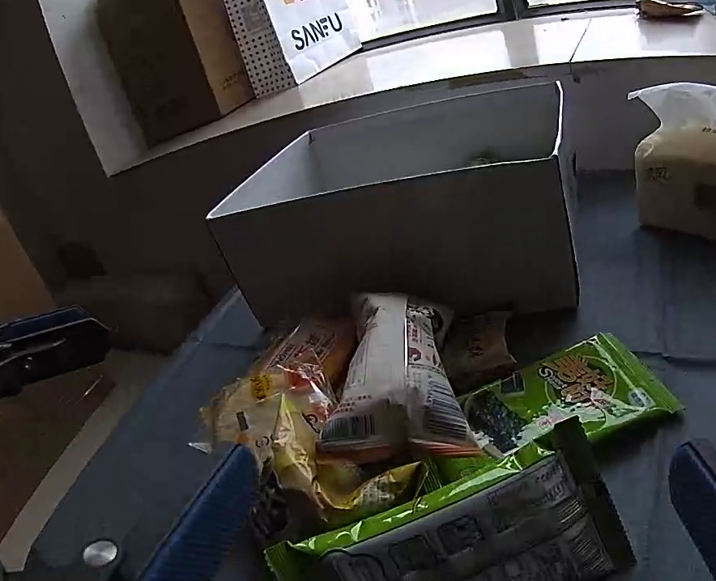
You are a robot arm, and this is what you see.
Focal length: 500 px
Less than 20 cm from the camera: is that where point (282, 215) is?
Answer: Nope.
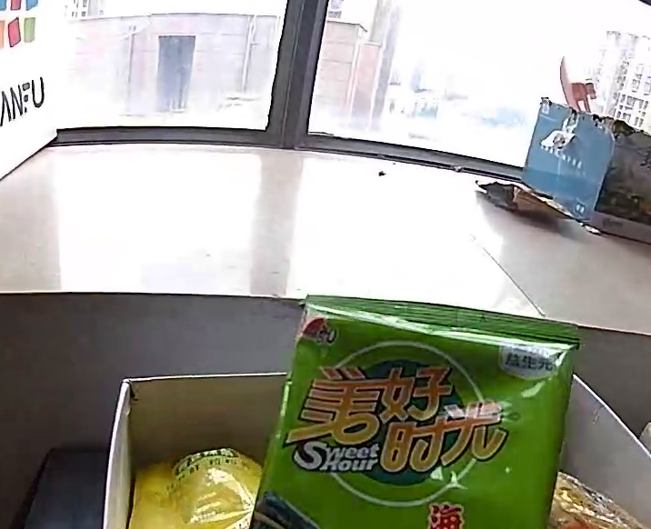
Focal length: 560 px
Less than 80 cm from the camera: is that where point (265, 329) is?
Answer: Yep.
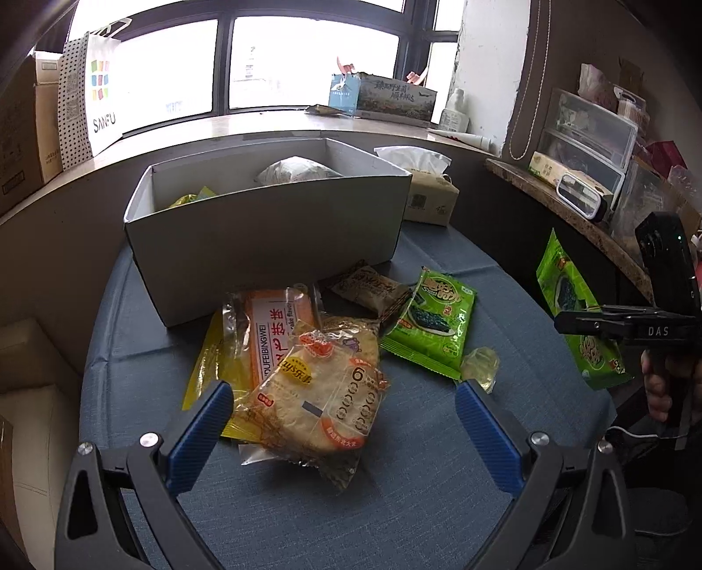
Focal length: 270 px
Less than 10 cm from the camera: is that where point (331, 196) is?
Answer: Nope.
